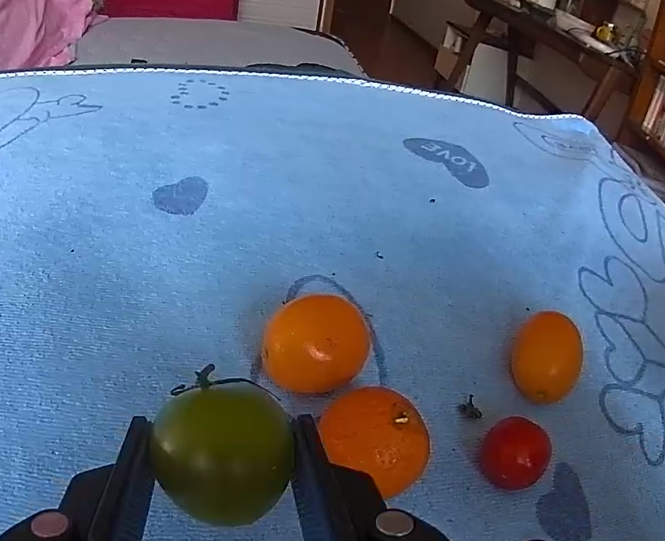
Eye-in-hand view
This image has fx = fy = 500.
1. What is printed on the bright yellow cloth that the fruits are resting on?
The cloth is blue, not yellow, and it has printed hearts and outline drawings on it.
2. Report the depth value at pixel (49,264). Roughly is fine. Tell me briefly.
Close to 202mm.
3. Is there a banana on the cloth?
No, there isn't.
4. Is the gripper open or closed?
Partly open, with its jaws around a green tomato.
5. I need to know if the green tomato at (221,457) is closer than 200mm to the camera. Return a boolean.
True
